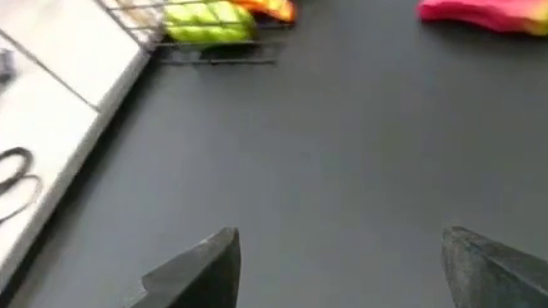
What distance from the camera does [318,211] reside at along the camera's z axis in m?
0.323

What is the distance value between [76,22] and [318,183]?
2.858m

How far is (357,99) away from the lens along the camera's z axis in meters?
0.380

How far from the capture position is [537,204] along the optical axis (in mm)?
266

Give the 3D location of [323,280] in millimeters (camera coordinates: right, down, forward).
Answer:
(35, 90, 286)

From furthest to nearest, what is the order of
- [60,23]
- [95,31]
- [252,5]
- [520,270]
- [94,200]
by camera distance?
[60,23] > [95,31] > [252,5] > [94,200] > [520,270]

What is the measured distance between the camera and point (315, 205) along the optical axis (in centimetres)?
32.6

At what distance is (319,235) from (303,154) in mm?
82

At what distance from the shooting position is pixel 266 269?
307 mm

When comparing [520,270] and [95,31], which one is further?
[95,31]

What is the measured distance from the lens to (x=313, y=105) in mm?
395

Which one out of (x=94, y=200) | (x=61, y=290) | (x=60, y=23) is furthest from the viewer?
(x=60, y=23)

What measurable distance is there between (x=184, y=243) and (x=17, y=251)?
6.48 inches

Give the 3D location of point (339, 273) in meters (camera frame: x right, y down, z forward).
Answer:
(0.047, 0.085, 0.285)

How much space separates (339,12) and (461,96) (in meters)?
0.189

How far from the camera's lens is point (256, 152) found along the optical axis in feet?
1.255

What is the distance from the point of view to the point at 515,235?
0.848 feet

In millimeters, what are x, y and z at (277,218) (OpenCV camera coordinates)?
(3, 52, 331)

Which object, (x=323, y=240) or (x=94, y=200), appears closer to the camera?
(x=323, y=240)

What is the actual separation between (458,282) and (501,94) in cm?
28.8

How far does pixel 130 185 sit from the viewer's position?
16.25 inches

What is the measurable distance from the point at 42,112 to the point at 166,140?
2.120 meters

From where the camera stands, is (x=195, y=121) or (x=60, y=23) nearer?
(x=195, y=121)
